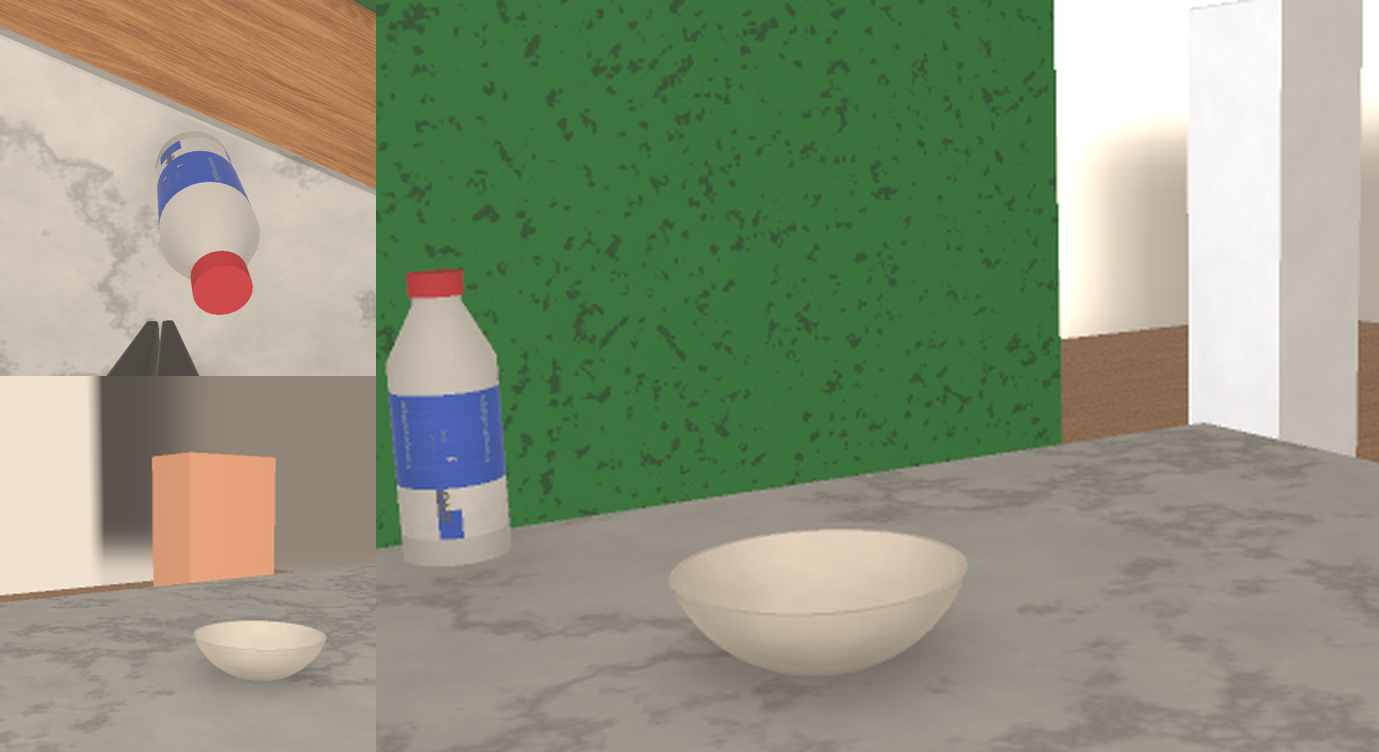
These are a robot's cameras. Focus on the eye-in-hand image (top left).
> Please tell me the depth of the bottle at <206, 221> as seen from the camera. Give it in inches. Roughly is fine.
approximately 10 inches
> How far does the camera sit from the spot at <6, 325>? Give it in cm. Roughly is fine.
approximately 42 centimetres
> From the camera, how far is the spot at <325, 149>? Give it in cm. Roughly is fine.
approximately 106 centimetres
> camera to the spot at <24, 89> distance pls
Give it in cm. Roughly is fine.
approximately 33 centimetres
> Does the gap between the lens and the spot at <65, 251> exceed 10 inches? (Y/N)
Y
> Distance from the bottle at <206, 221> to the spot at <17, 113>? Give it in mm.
approximately 179 millimetres
